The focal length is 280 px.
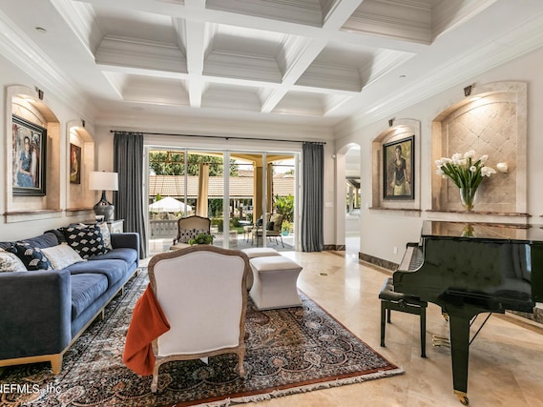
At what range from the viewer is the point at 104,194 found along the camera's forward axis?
195 inches

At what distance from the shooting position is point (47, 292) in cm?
192

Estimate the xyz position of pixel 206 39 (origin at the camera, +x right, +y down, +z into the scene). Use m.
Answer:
(-0.81, -2.03, 3.48)

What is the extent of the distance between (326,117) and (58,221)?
5252mm

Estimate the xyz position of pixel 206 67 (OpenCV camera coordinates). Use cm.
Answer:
(-93, -194, 399)

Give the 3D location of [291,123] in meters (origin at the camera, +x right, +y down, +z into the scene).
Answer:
(0.45, -1.85, 6.54)

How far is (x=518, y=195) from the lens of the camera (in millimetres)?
3173

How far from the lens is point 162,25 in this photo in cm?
339

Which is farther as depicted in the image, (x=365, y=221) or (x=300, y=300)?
(x=365, y=221)

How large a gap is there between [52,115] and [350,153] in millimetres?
8462

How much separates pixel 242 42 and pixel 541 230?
3.76 m

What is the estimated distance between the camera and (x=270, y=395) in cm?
181

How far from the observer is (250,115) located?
236 inches

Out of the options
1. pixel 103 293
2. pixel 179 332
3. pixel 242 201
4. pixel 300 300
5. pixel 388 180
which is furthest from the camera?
pixel 242 201

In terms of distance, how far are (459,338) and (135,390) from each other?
83.0 inches

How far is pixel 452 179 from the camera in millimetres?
3771

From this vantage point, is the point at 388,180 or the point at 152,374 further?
the point at 388,180

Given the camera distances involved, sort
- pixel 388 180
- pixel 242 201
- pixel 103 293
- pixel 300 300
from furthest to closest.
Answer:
pixel 242 201
pixel 388 180
pixel 300 300
pixel 103 293

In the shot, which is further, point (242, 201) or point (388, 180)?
point (242, 201)

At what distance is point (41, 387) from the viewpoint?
72.1 inches

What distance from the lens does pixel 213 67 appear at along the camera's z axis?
13.2ft

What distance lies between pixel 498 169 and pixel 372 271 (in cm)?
245

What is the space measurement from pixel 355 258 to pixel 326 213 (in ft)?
4.54
